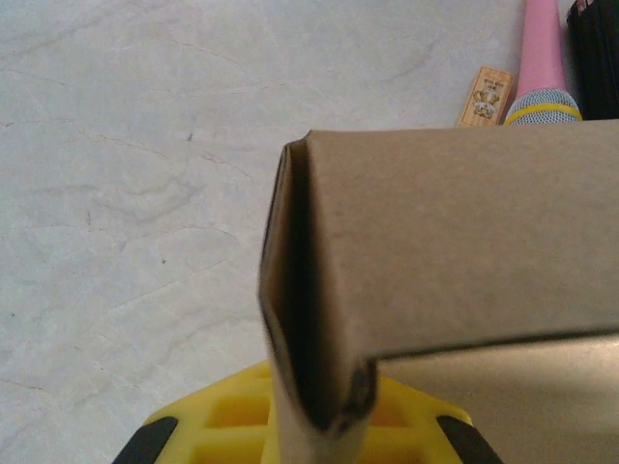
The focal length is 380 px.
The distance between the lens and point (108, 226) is 0.33 m.
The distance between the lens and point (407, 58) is 0.34 m.
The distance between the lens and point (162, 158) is 0.34 m.
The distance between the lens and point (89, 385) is 0.30 m.
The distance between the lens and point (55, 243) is 0.33 m.
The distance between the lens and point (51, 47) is 0.38 m.
